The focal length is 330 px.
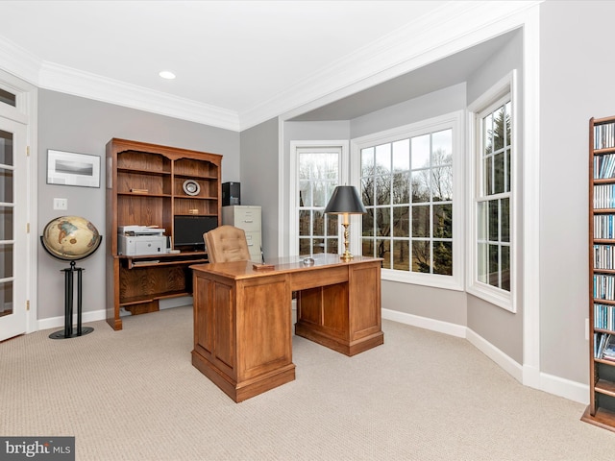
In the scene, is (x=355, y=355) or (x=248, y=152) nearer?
(x=355, y=355)

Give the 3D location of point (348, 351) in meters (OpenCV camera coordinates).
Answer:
(0.35, 1.06, 2.89)

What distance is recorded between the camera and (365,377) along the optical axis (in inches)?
97.8

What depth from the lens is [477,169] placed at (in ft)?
10.6

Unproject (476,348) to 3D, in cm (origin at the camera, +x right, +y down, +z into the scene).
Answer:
(156, 109, 307)

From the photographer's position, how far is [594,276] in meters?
1.92

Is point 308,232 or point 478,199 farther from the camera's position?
point 308,232

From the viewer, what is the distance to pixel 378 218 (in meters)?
4.30

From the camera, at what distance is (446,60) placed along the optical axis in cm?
293

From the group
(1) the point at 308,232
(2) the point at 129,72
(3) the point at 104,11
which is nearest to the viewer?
(3) the point at 104,11

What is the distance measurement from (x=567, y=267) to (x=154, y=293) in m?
4.44

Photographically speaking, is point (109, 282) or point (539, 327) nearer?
point (539, 327)

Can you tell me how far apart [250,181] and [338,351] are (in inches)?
121

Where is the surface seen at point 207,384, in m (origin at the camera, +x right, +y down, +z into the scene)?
(-0.72, 1.10, 2.37)

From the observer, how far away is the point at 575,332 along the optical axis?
212 cm

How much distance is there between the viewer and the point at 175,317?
4.19 m

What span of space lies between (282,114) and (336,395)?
3586mm

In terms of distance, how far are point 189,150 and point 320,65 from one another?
6.82ft

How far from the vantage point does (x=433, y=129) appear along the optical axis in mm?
3658

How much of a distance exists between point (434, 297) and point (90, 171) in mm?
4233

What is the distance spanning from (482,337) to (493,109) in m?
2.06

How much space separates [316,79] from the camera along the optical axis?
12.9ft

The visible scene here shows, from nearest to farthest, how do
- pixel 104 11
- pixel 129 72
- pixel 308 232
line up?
pixel 104 11 → pixel 129 72 → pixel 308 232
